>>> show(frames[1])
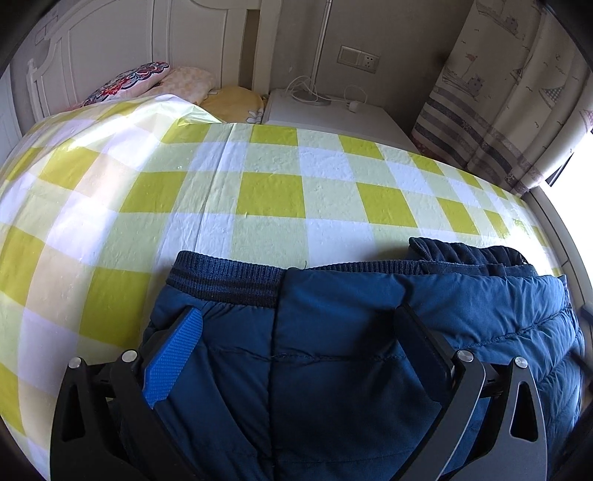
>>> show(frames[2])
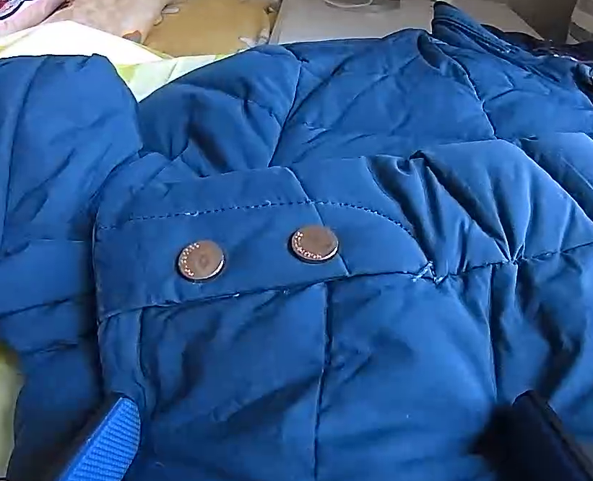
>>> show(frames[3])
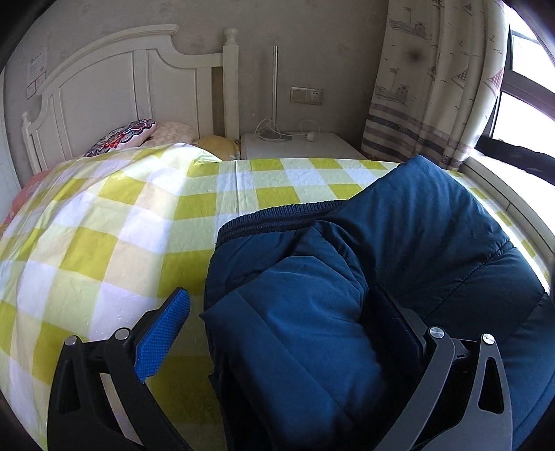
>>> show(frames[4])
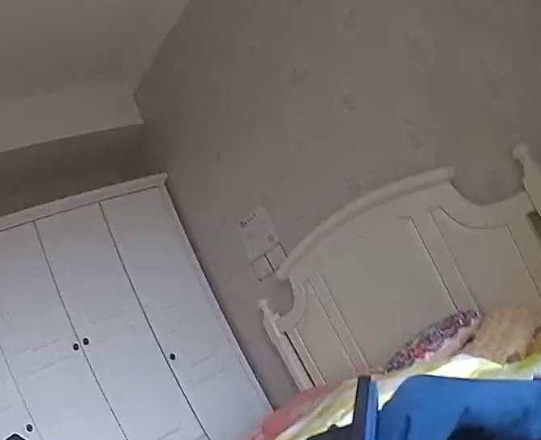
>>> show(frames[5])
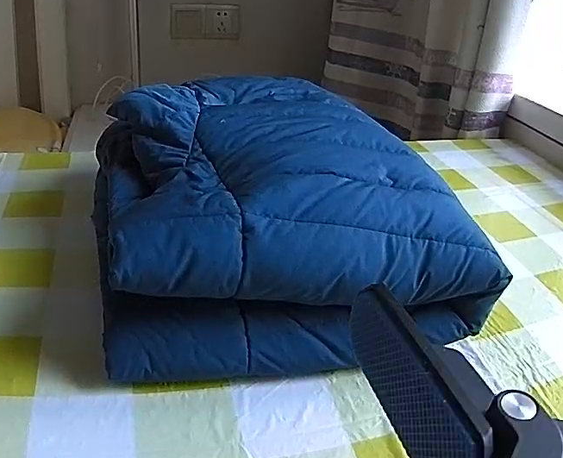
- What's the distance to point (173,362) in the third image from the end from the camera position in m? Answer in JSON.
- {"answer_m": 0.123}
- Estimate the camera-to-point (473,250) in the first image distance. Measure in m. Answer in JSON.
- {"answer_m": 0.175}
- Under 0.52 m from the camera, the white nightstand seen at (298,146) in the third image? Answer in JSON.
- {"answer": false}
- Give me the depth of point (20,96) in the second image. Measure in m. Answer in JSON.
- {"answer_m": 0.171}
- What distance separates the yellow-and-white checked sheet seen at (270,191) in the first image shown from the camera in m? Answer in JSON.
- {"answer_m": 0.198}
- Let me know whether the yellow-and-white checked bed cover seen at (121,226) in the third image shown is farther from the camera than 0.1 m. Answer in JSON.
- {"answer": true}
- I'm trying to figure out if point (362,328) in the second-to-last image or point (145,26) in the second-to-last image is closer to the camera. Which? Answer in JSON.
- {"answer": "point (362,328) in the second-to-last image"}
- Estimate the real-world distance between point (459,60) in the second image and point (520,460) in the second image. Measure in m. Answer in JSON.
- {"answer_m": 0.223}
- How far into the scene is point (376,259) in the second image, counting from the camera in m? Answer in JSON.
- {"answer_m": 0.121}
